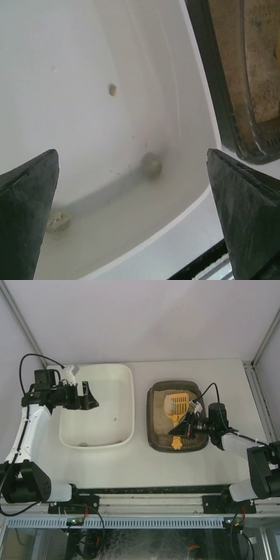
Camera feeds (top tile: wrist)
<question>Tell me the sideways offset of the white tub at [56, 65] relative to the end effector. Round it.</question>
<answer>left: 4 inches</answer>
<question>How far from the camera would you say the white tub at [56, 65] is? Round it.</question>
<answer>13 inches</answer>
